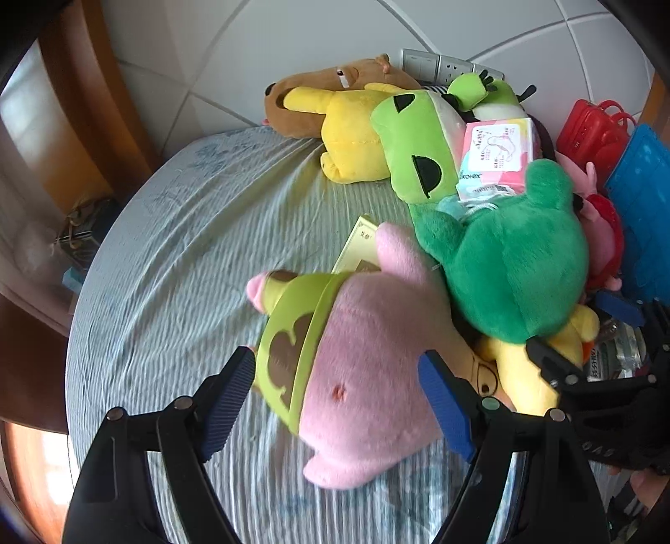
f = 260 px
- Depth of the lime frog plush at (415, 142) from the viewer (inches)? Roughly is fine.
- 8in
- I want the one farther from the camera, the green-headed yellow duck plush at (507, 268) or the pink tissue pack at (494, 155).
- the pink tissue pack
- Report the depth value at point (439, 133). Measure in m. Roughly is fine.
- 0.19m
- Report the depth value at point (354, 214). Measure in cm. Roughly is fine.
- 35cm
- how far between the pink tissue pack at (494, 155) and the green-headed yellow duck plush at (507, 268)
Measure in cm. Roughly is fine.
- 10cm
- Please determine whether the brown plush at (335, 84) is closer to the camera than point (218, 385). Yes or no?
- no
